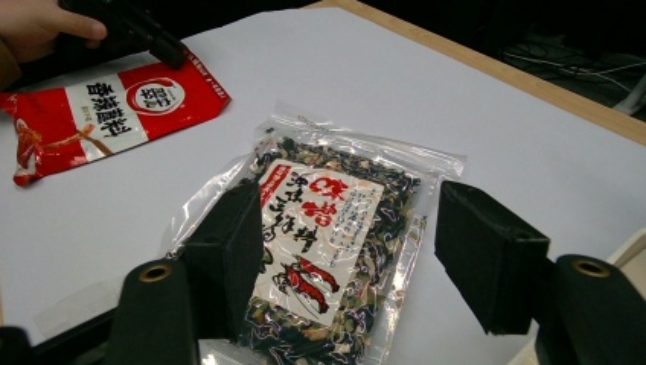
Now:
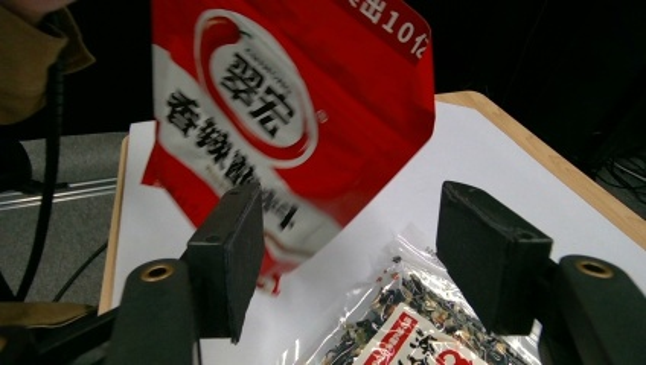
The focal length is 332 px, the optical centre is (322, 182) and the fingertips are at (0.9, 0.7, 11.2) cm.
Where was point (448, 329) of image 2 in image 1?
[320, 165]
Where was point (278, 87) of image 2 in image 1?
out of view
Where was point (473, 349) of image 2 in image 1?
[341, 171]
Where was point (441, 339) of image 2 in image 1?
[313, 173]
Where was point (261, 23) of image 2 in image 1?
out of view
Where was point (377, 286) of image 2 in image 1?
[253, 154]
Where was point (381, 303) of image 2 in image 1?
[259, 164]
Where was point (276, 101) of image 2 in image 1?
out of view
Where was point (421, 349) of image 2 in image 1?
[296, 184]
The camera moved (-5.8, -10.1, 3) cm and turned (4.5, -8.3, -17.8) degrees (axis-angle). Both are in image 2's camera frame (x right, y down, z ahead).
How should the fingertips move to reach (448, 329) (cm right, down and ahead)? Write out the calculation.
Match in image 1: (320, 165)
Lens distortion: small
Corrected for the turn = (320, 165) rotated by (-4.5, 8.3, 17.8) degrees = (369, 198)
Parallax in y = 198 - 329 = -131 px
Pixels from centre = 198 - 182 = 16 px
Depth = (focal length * move down - pixels from centre * move ahead) / parallax = (332 * (-10.1) - 16 * 3) / (-131) = (-3353.2 - 48) / (-131) = -3401.2 / (-131) = 26.0 cm
Right of the camera: about 10.0 cm
Down from the camera: about 11.6 cm
From the fingertips = (right, down, depth) - fingertips = (10.0, 11.6, 26.0) - (0.9, 0.7, 11.2) = (9.1, 10.9, 14.8) cm
Between the fingers? no
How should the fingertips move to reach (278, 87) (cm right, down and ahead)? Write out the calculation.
Match in image 1: out of view, so can't triangulate
Estimated depth: about 15.6 cm
Right of the camera = (x - centre x) * depth / focal length = (278 - 322) * 15.6 / 332 = -2.1 cm
Down from the camera = (y - centre y) * depth / focal length = (87 - 182) * 15.6 / 332 = -4.5 cm
From the fingertips = (right, down, depth) - fingertips = (-2.1, -4.5, 15.6) - (0.9, 0.7, 11.2) = (-3.0, -5.2, 4.4) cm
Between the fingers? no
